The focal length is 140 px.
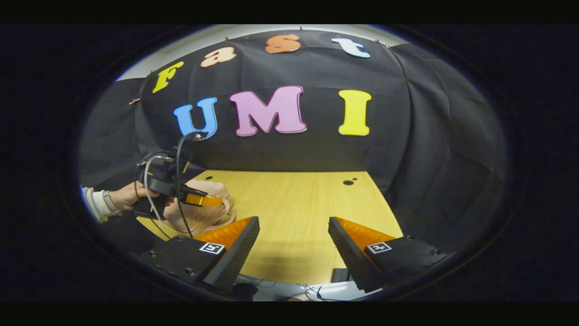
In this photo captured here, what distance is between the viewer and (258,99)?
1.813 ft

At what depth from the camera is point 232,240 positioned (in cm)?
9.0

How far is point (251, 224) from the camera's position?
0.418 feet

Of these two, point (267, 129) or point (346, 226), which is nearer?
point (346, 226)

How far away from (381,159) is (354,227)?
28.84 inches

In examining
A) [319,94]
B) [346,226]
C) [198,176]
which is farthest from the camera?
[198,176]

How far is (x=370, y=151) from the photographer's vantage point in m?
0.645

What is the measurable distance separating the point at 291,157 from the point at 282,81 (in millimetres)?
468

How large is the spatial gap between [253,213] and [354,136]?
626 mm

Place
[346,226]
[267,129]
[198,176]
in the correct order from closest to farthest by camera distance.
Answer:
[346,226] < [267,129] < [198,176]

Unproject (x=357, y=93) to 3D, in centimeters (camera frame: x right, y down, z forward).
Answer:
(32.2, -43.3, 46.8)

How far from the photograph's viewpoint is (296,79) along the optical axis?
18.75 inches

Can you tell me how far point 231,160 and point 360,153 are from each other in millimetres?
775

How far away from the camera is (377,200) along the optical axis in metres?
0.511

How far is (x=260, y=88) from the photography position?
514mm

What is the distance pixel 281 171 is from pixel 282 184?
13.9 centimetres

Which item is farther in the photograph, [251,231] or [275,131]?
[275,131]

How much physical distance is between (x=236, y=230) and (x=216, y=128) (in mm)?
766

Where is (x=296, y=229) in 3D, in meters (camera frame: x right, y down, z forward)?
(0.021, 0.214, 0.432)

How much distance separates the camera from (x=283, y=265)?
295mm

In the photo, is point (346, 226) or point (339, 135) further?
point (339, 135)

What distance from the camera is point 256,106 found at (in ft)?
1.899

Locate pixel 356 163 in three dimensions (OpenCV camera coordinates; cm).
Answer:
(37.9, -6.9, 71.0)
